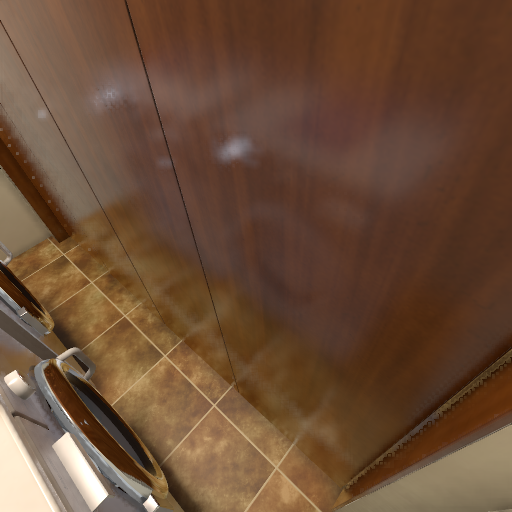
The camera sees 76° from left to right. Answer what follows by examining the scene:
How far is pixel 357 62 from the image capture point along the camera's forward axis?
217mm

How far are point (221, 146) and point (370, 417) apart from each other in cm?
49.8

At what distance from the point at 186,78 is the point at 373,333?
360 millimetres

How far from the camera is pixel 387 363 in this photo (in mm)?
415

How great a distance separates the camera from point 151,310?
1.49 metres

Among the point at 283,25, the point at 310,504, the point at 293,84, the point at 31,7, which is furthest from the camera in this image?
the point at 310,504

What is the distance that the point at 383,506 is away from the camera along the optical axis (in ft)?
1.92

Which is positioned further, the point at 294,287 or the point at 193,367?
the point at 193,367

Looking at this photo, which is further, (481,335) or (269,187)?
(269,187)

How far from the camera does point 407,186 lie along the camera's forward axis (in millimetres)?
247

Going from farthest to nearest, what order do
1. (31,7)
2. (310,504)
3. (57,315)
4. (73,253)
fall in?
(73,253) → (57,315) → (310,504) → (31,7)

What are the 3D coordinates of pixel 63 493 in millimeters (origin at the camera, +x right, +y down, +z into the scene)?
(-242, 299, 409)

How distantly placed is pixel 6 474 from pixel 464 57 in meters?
0.61

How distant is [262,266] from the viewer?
1.598 feet

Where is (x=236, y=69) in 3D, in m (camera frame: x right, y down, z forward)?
(-0.018, -0.167, 0.292)

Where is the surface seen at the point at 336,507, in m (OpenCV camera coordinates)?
(0.230, 0.718, 0.927)

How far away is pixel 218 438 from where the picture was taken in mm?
1174

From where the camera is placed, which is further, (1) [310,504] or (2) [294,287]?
(1) [310,504]

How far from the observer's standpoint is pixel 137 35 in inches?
14.08

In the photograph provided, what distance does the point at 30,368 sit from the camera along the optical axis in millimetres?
771

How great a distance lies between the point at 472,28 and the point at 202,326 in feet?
3.05

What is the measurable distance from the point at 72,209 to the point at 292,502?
131.9 centimetres

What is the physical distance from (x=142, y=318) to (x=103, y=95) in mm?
1192
